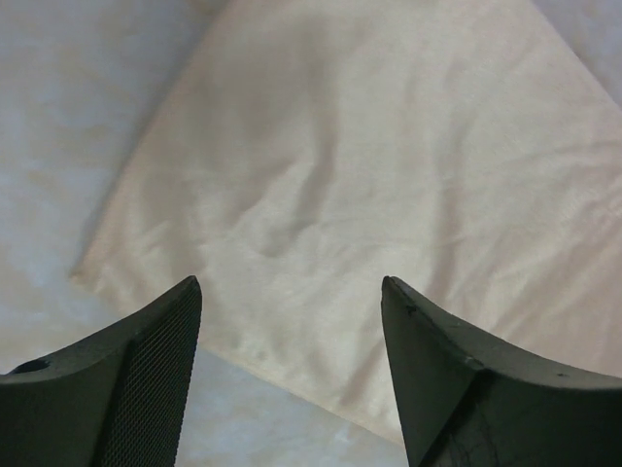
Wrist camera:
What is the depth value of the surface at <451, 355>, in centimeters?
8.4 centimetres
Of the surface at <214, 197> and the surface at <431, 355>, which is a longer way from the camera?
the surface at <214, 197>
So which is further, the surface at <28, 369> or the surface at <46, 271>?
the surface at <46, 271>
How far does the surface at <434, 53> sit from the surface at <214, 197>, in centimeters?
13.1 centimetres
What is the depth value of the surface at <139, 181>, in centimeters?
19.6 centimetres
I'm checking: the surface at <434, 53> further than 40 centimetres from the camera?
no
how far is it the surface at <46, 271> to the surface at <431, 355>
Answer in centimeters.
18.7 centimetres
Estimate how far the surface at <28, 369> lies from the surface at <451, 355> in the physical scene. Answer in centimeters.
7.9 centimetres
